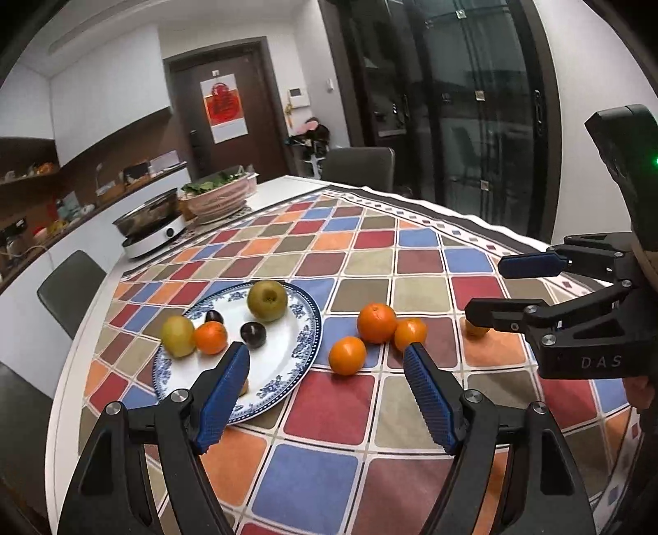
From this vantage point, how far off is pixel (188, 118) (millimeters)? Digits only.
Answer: 1669
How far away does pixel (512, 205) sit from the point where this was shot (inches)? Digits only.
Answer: 39.7
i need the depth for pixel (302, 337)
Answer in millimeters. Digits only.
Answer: 253
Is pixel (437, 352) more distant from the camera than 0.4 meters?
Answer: no
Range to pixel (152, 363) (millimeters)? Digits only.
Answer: 265
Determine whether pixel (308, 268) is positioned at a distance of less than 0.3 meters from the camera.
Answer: no
